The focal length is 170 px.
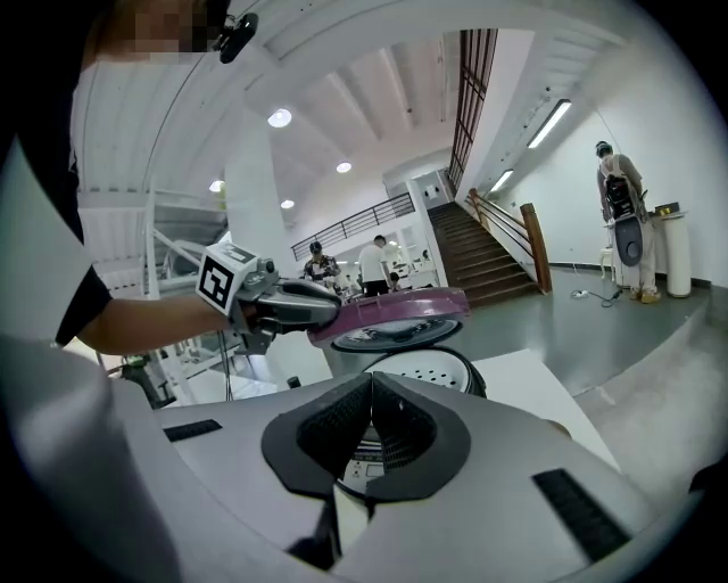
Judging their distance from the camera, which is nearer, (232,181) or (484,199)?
(232,181)

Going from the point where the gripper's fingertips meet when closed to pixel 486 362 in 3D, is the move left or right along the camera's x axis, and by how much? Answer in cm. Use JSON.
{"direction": "right", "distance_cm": 41.8}

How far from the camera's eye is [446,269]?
2.306 metres

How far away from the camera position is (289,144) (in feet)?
14.438

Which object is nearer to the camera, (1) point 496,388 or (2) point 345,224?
(1) point 496,388

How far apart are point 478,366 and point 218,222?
170.7cm

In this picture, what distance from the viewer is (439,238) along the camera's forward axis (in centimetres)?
227.1

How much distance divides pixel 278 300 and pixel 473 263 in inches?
140.27

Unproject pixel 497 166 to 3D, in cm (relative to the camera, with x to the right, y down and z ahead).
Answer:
(279.7, -274.7, 283.4)

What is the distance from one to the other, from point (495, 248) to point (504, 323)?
2.059 m

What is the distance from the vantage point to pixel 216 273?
16.6cm

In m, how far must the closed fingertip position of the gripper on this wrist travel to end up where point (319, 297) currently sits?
0.165

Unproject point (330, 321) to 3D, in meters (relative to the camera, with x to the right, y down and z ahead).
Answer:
(-0.057, 0.044, 0.229)

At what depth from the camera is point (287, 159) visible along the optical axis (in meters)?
5.058

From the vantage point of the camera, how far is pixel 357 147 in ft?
19.580

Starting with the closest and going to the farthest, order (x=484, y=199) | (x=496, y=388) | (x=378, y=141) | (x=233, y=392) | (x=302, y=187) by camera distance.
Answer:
(x=496, y=388) → (x=233, y=392) → (x=484, y=199) → (x=378, y=141) → (x=302, y=187)

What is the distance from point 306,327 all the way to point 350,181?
7.990 meters

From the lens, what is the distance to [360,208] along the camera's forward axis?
270.06 inches

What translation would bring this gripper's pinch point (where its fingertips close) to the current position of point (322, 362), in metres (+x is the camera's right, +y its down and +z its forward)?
(-0.304, 0.402, 0.896)

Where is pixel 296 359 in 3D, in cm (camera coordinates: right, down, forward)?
(-41.7, 38.2, 86.1)

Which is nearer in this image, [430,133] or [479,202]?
[479,202]

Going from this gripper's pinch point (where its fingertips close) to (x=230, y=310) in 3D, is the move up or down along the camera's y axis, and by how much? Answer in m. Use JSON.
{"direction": "up", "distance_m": 0.027}

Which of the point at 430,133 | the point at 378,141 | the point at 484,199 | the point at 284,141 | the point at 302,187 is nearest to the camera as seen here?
the point at 484,199

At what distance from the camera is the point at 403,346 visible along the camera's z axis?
403 millimetres

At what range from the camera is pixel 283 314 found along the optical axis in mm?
201

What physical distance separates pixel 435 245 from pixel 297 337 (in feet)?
7.009

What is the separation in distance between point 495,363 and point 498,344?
119.7cm
